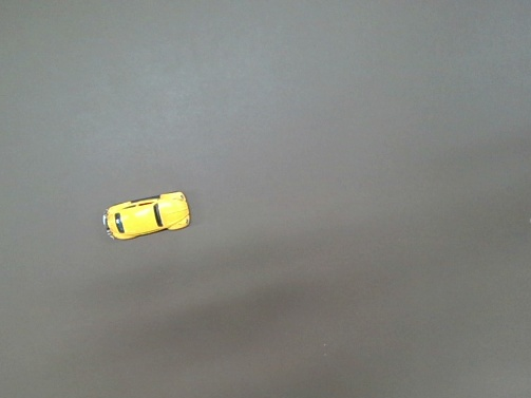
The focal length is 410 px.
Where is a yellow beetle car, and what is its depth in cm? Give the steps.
Position in the image: (148, 215)
Edges: (105, 224), (188, 208)
Span in pixels = sqrt((188 - 105)**2 + (224 - 208)**2) = 85 px
True span ~ 10.9 cm
Depth = focal length * true span / span in pixels = 410 * 10.9 / 85 = 52.6 cm
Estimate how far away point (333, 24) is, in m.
0.499
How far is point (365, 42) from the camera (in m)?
0.506
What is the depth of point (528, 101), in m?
0.530
